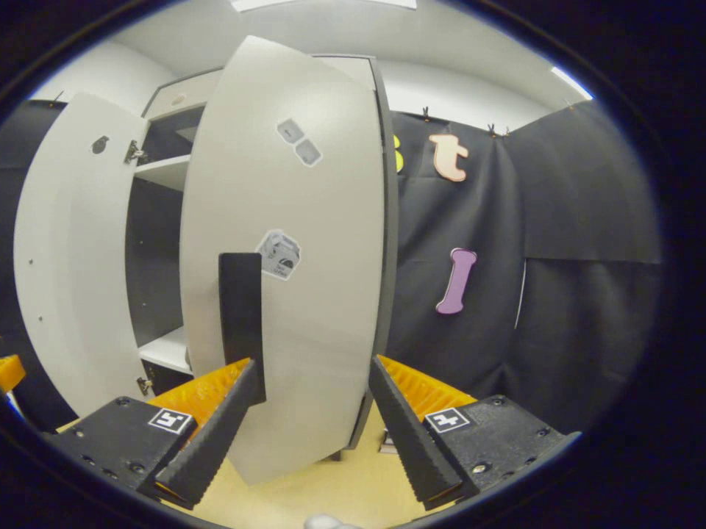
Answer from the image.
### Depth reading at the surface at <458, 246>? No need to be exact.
36 in.

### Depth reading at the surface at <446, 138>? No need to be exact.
35 in.

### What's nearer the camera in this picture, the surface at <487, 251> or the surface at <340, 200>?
The surface at <340, 200>.

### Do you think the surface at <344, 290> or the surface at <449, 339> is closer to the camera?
The surface at <344, 290>.

